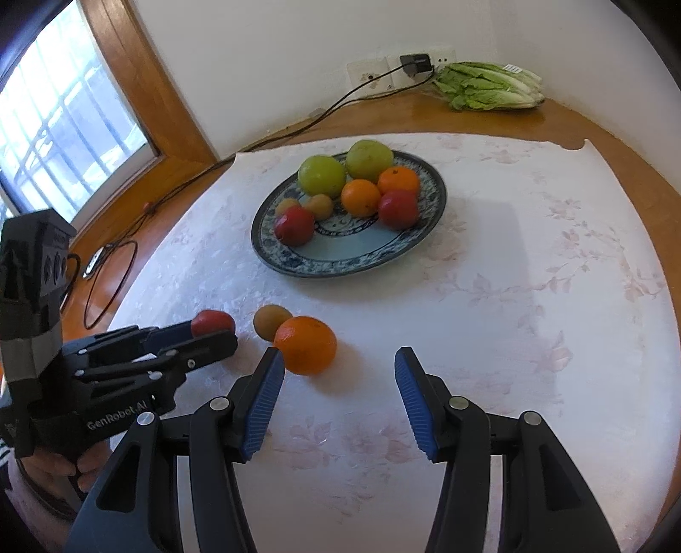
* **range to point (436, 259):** 17.7 centimetres
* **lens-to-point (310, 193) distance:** 23.1 centimetres
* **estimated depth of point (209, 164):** 48.6 centimetres
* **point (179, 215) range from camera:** 38.6 centimetres
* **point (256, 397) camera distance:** 8.1 centimetres
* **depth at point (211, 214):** 32.6 centimetres
